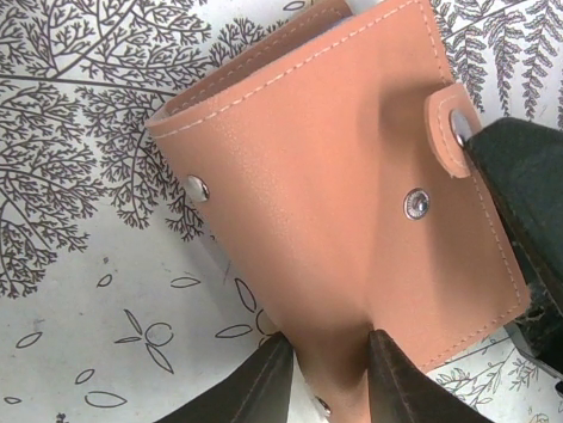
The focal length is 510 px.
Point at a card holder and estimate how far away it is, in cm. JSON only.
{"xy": [307, 141], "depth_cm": 12.3}
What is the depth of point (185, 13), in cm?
12.4
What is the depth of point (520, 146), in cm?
11.9
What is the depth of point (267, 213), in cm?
12.3
